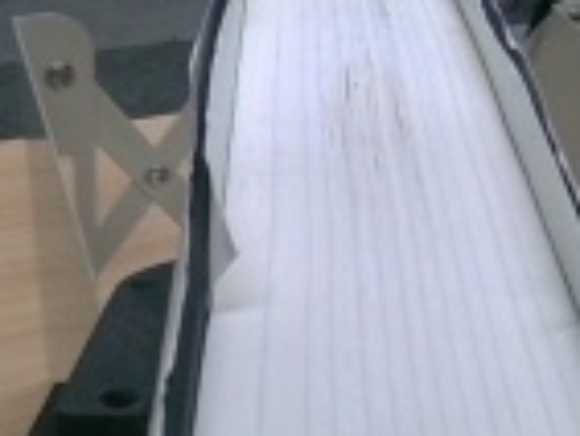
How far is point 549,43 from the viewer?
354mm

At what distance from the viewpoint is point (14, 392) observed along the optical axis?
1.222 ft

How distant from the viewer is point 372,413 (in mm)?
81

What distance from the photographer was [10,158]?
1.578 ft
